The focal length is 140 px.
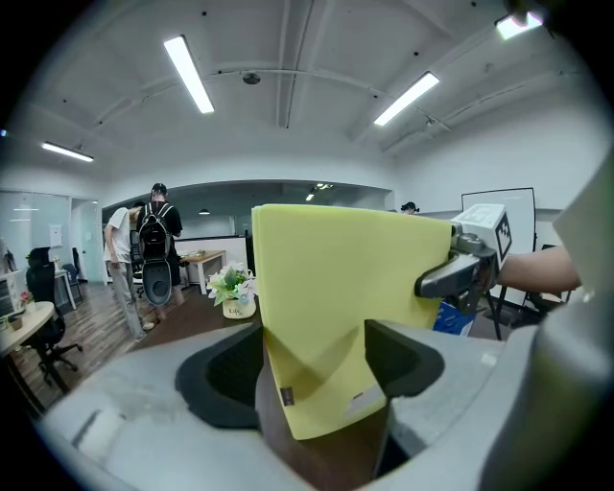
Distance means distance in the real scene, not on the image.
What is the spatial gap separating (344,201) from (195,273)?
17.983 feet

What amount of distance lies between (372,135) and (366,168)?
0.80 m

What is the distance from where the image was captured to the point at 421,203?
2553 mm

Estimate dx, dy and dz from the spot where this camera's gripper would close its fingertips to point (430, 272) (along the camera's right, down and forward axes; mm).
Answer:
(111, -31, 12)

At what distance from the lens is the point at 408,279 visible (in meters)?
0.12

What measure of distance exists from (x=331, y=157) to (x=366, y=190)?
6.633 feet

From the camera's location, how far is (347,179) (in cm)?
290.5

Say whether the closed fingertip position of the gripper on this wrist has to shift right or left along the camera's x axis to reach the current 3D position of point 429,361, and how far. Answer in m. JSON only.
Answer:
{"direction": "right", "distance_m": 0.053}

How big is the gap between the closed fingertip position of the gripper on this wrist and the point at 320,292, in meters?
0.02

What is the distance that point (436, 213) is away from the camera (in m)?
2.29

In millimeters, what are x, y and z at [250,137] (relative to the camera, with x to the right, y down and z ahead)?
(-1236, -2306, 2372)

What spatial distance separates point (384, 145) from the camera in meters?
2.85

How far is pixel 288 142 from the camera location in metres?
2.55

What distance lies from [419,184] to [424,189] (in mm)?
170

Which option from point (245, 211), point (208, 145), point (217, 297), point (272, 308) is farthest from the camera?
point (245, 211)

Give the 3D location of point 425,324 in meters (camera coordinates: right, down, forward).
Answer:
(0.143, 0.093, 0.144)

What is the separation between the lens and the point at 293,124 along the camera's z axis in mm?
2431

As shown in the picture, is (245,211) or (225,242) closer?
(225,242)

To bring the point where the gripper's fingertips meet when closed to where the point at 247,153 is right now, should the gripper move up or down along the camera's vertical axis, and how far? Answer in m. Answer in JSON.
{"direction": "up", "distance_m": 1.984}

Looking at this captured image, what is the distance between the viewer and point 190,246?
7.882 ft

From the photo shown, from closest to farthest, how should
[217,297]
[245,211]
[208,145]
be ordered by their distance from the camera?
[217,297]
[208,145]
[245,211]

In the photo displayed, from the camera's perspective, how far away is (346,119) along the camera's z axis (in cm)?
233.3

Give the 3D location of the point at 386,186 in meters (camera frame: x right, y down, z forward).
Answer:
(1.788, -1.555, 3.100)

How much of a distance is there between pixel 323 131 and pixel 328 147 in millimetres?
398

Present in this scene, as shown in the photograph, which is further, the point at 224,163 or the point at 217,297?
the point at 224,163

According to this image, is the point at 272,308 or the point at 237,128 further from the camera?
the point at 237,128

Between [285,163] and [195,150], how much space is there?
1963 millimetres
